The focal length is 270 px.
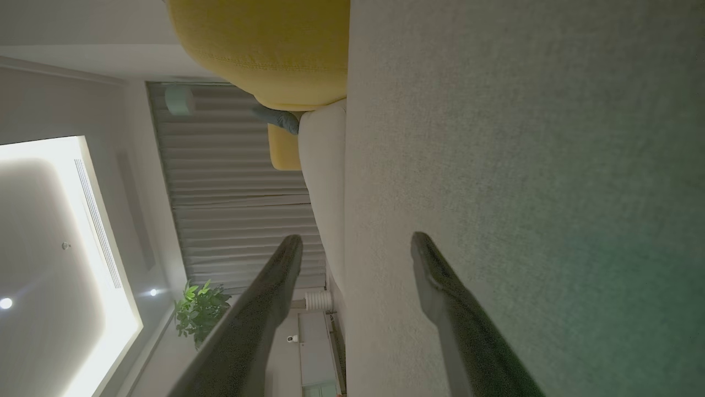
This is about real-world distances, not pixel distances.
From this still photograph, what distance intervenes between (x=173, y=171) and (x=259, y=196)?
1.134 m

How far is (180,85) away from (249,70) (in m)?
3.147

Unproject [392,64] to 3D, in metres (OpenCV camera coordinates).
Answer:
(0.030, -0.117, 0.202)

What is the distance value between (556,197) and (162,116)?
4266 millimetres

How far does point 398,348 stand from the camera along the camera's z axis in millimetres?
228

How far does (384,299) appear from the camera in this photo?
24.7 cm

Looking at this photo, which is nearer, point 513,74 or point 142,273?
point 513,74

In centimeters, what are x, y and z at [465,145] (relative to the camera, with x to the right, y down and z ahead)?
(5.5, -3.7, 13.3)

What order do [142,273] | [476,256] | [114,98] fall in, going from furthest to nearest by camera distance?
[142,273]
[114,98]
[476,256]

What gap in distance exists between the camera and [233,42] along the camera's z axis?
1.540 ft

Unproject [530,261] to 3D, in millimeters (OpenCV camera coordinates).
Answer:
(70, 16, 105)

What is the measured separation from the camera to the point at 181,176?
3.615m

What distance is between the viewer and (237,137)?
3.602 metres

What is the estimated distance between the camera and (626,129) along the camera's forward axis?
7.1cm

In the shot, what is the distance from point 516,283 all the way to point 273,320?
0.320 feet

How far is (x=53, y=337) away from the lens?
2000 millimetres

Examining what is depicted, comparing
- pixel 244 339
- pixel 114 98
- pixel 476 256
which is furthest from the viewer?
pixel 114 98

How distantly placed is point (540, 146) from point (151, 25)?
82.97 inches

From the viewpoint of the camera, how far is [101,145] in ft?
9.012

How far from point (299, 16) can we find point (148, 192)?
3966 millimetres

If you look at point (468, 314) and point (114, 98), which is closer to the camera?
point (468, 314)

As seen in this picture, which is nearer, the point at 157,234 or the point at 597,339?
the point at 597,339

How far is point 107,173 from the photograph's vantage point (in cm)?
281.8
